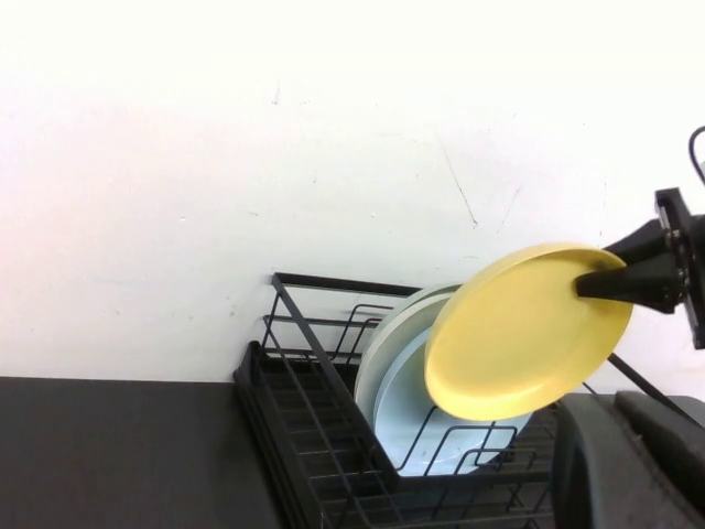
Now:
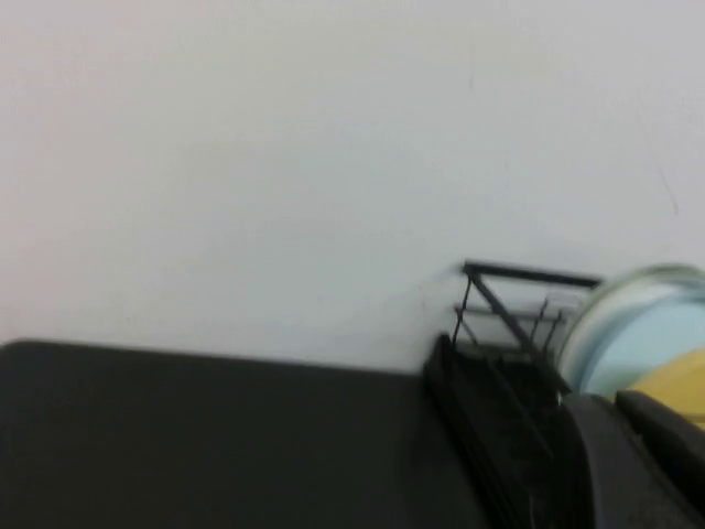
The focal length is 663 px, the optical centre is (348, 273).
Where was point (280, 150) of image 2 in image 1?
[69, 153]
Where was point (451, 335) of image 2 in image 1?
[260, 344]
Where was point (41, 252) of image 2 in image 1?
out of view
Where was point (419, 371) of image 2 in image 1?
[231, 379]
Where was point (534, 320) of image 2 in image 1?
[345, 325]
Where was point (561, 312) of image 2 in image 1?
[369, 318]
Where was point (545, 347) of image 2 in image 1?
[353, 350]
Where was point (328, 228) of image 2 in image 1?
[128, 237]
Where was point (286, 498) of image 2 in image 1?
out of view
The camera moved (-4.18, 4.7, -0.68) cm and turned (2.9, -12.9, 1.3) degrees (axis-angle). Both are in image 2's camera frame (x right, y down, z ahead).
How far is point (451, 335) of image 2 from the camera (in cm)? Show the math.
Match in image 1: (260, 344)
Lens distortion: small
With the camera's turn undone = (260, 344) rotated by (-2.9, 12.9, -1.3) degrees = (412, 378)
Parallax in y = 378 - 335 = 43 px
Pixels from centre = 378 - 273 = 105 px
Depth = (focal length * move down - pixels from centre * move ahead) / parallax = (663 * 4.7 - 105 * (-0.68)) / 43 = (3116.1 - (-71.4)) / 43 = 3187.5 / 43 = 74.1 cm
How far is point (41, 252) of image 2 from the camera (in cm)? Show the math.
Match in image 1: out of view, so can't triangulate
Estimated depth: about 61.6 cm
